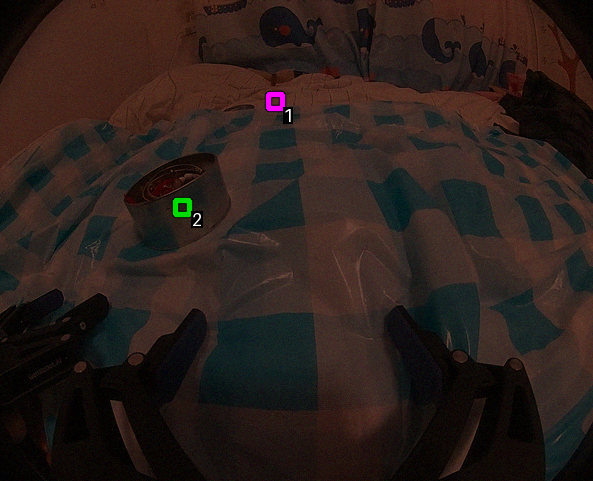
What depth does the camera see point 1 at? 58.9 cm
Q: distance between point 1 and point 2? 60.0 cm
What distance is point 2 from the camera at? 15.8 cm
